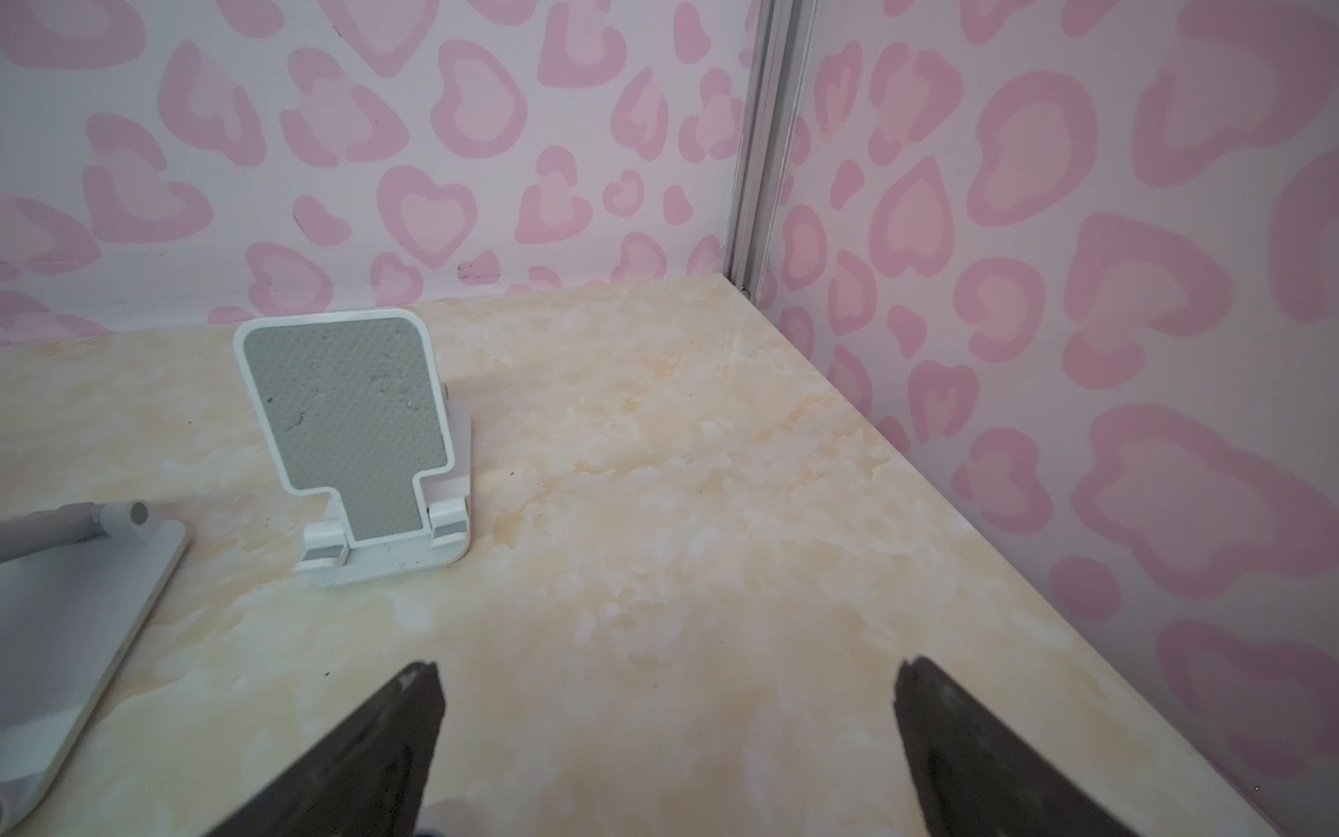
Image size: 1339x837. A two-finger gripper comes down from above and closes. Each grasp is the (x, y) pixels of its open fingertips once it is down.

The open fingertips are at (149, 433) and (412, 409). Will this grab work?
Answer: No

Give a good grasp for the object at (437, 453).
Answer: [[229, 407], [466, 394]]

